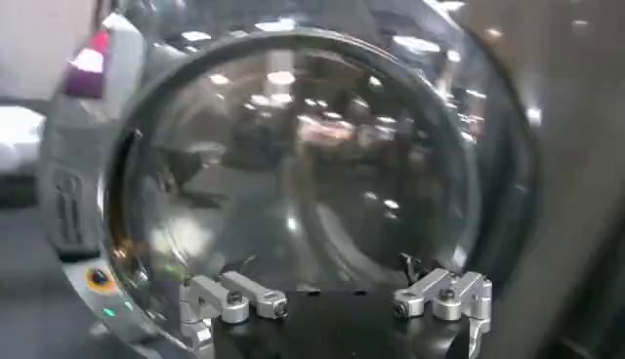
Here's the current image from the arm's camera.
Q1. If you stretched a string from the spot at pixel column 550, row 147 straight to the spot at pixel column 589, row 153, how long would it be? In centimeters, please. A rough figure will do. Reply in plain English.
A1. It's about 4 cm.

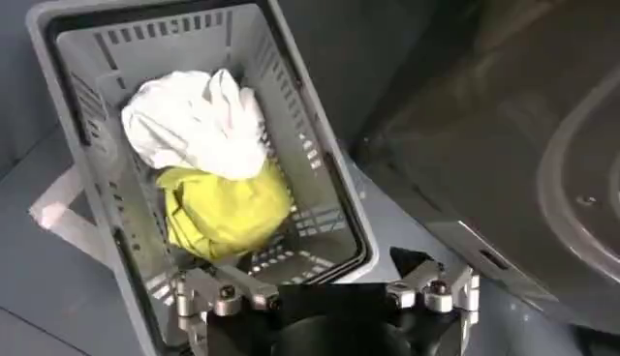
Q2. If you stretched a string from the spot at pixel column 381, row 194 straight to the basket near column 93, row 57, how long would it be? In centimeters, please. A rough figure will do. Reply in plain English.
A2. It's about 55 cm.

